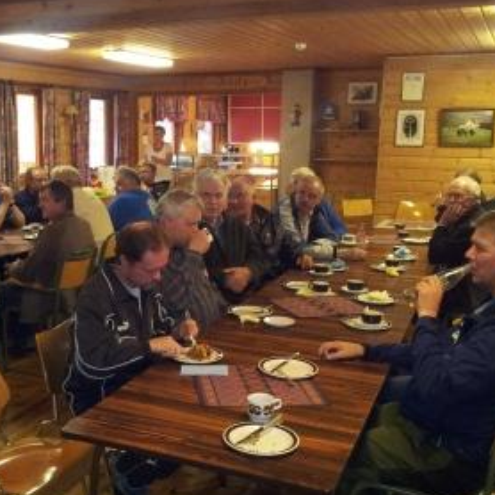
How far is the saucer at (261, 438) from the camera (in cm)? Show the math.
Endpoints: (222, 438), (299, 442)
Real size ≈ 19.5 cm
Size in the image = sqrt((299 - 222)^2 + (442 - 438)^2) = 77 px
Focal length ≈ 680 px
Distance = focal length * real size / size in the image = 680 * 19.5 / 77 = 172.2 cm
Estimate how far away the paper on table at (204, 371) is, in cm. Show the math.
Endpoints: (179, 370), (228, 370)
Real size ≈ 15.9 cm
Size in the image = 228 - 179 = 49 px
Distance = focal length * real size / size in the image = 680 * 15.9 / 49 = 220.7 cm
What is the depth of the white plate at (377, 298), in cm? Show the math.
Endpoints: (355, 297), (394, 298)
Real size ≈ 17.9 cm
Size in the image = sqrt((394 - 355)^2 + (298 - 297)^2) = 39 px
Distance = focal length * real size / size in the image = 680 * 17.9 / 39 = 312.1 cm
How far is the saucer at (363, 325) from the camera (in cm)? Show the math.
Endpoints: (341, 320), (391, 327)
Real size ≈ 20.2 cm
Size in the image = sqrt((391 - 341)^2 + (327 - 320)^2) = 50 px
Distance = focal length * real size / size in the image = 680 * 20.2 / 50 = 274.7 cm
